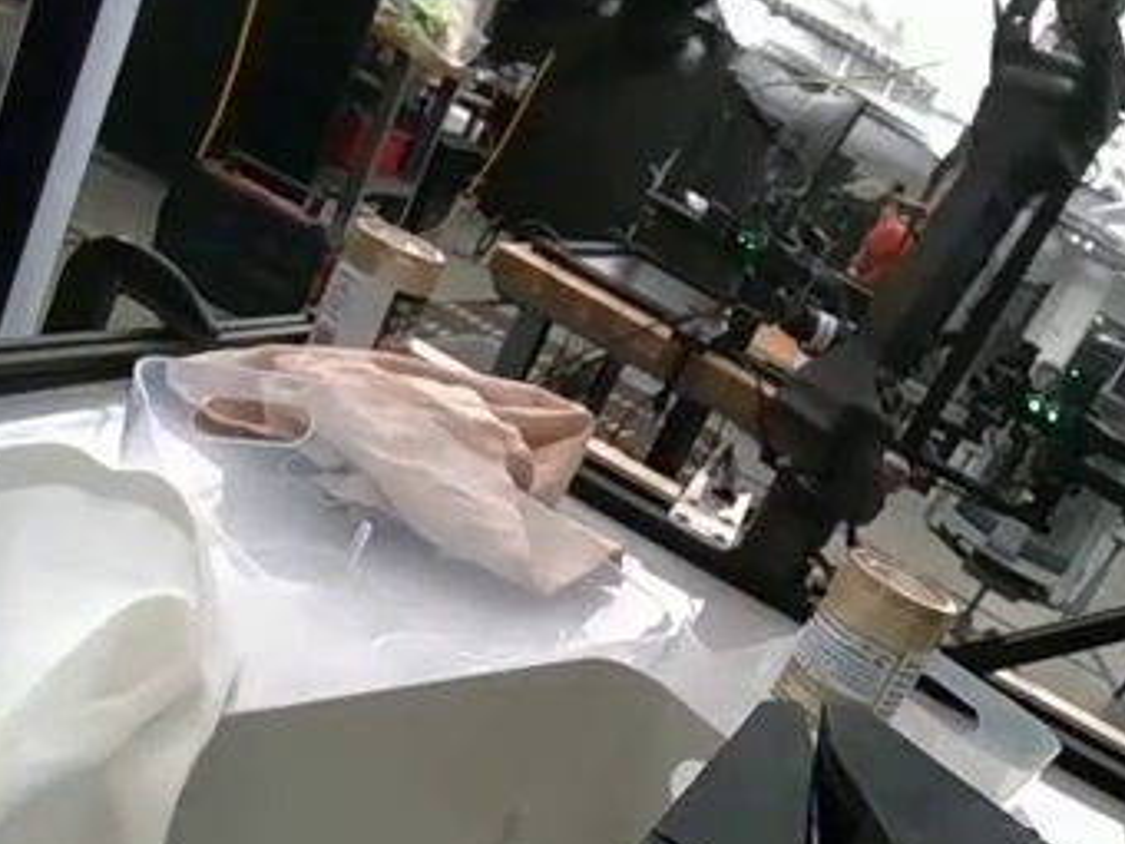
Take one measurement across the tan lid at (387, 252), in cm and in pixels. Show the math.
True size ~ 5.9 cm
Edges: (346, 232), (437, 278)
Apparent size = sqrt((437 - 346)**2 + (278 - 232)**2) = 102 px
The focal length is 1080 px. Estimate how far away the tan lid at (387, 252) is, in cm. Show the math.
Depth = focal length * true size / apparent size = 1080 * 5.9 / 102 = 62.5 cm
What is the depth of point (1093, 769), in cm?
79.2
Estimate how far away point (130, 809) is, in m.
0.187
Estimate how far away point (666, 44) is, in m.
0.619
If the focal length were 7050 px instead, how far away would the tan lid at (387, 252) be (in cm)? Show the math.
Depth = focal length * true size / apparent size = 7050 * 5.9 / 102 = 407.8 cm
